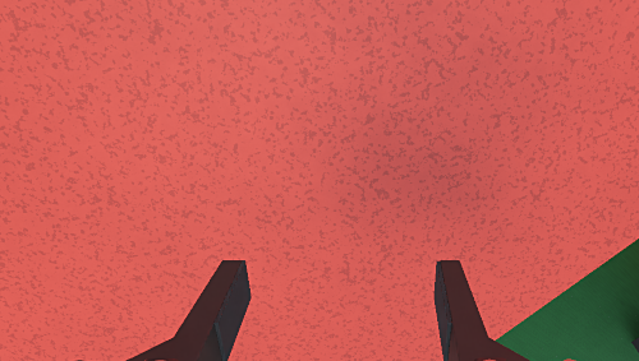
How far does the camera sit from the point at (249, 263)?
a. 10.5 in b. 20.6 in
a
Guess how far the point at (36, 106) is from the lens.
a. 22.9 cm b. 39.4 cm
a
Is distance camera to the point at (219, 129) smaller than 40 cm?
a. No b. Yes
b
